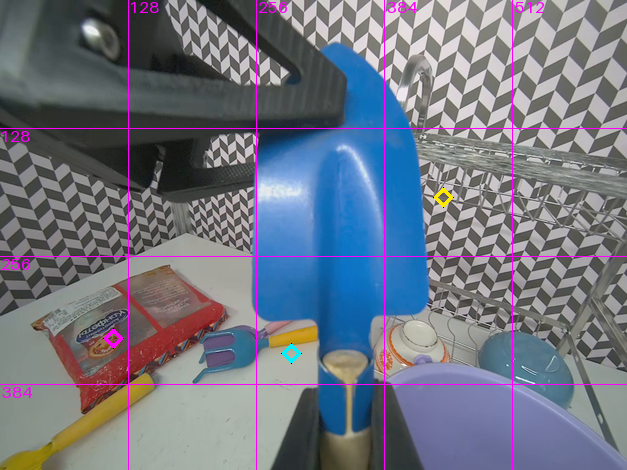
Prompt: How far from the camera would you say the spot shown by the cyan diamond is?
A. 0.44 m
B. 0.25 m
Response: A.

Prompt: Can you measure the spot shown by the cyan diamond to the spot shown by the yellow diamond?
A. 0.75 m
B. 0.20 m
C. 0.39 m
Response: C.

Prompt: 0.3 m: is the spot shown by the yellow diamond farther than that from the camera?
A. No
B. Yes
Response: B.

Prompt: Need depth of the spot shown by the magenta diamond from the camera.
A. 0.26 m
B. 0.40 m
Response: B.

